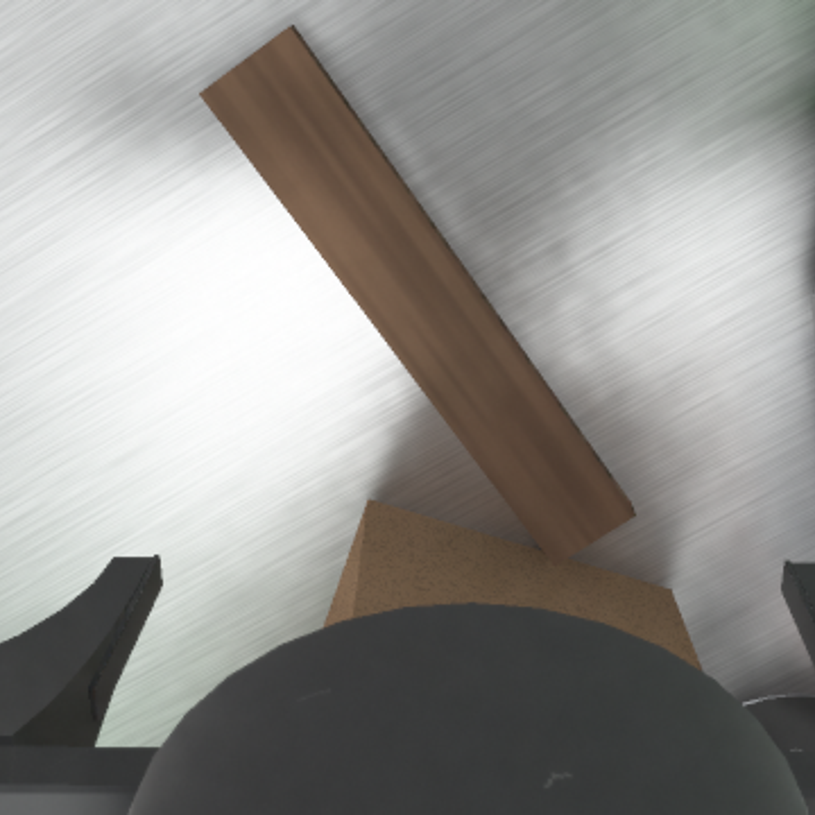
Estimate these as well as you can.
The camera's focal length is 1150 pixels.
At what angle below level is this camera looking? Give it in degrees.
70 deg
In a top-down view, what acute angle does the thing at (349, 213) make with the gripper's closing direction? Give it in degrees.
55 deg
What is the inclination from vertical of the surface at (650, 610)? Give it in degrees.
0 deg
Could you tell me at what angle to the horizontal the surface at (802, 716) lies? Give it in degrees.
90 deg
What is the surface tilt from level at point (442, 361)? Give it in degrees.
0 deg
